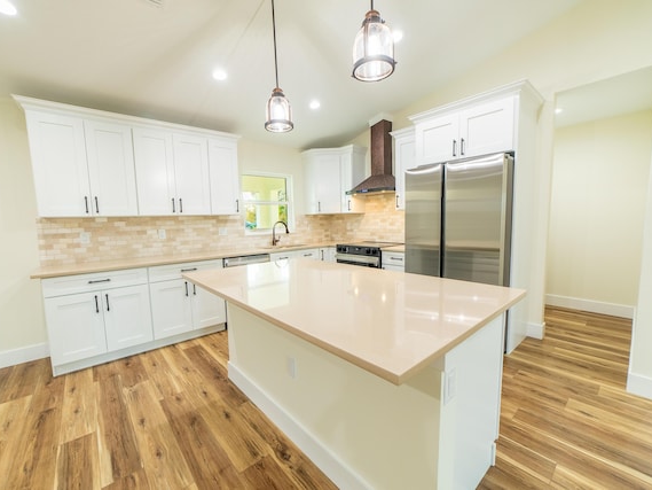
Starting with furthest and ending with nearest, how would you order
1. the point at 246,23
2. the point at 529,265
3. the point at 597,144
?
1. the point at 597,144
2. the point at 529,265
3. the point at 246,23

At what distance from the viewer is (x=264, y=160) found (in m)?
4.32

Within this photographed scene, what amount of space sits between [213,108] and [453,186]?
2.78 meters

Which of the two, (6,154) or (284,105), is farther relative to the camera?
(6,154)

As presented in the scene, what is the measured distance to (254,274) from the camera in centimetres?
200

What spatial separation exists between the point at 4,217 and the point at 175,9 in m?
2.45

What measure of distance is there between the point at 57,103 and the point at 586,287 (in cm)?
624

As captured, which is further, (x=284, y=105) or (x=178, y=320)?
(x=178, y=320)

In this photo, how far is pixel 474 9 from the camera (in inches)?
96.5

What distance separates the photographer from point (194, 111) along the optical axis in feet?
10.7

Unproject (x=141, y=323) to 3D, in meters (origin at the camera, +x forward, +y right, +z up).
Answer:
(2.82, -1.87, -0.79)

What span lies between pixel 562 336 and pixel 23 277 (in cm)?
547

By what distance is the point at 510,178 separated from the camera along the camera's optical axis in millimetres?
2576

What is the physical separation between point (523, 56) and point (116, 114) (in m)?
4.12

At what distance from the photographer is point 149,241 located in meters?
3.33

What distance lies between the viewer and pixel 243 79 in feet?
9.53

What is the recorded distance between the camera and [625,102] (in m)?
3.09

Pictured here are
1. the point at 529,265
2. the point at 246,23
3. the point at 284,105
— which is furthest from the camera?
the point at 529,265

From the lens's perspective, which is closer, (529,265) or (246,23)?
(246,23)

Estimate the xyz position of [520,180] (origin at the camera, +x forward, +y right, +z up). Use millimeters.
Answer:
(2628, 1771, 586)

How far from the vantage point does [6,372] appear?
8.26 feet

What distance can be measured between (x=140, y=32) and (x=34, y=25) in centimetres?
65

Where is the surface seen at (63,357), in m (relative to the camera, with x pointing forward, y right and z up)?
(2.44, -2.32, -0.99)
